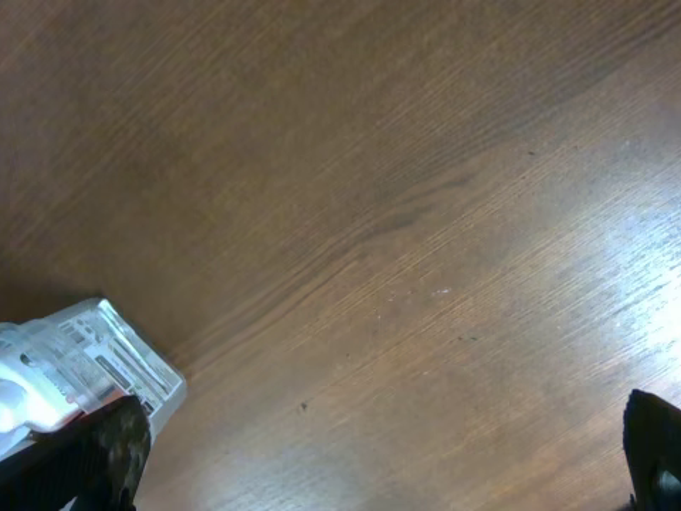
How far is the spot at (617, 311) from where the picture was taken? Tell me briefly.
Estimated at 33.9 centimeters.

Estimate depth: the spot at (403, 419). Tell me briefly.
38.4 centimeters, roughly.

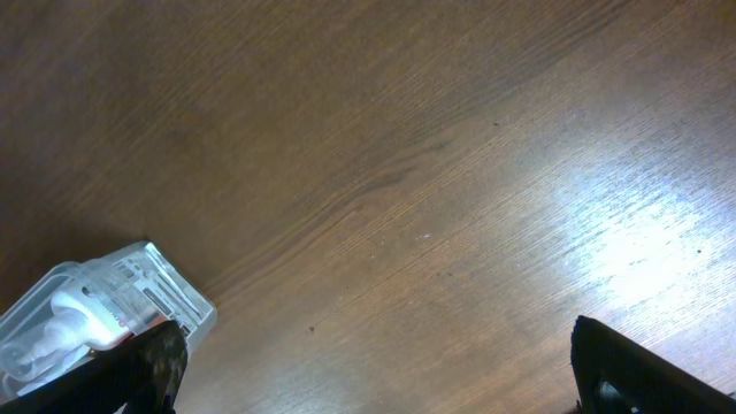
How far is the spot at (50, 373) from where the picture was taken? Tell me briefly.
Estimated at 27.7 centimeters.

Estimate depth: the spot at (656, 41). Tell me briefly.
30.5 centimeters, roughly.

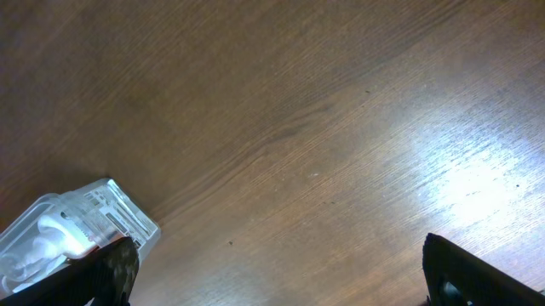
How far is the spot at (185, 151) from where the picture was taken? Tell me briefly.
Estimated at 36.1 centimeters.

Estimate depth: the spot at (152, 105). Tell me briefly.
35.0 centimeters, roughly.

